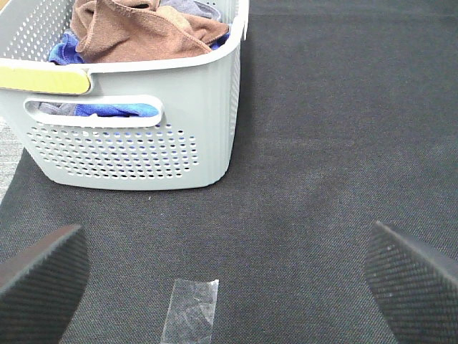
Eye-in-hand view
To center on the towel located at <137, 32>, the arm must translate left.
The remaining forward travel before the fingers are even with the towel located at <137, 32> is 38.7 cm.
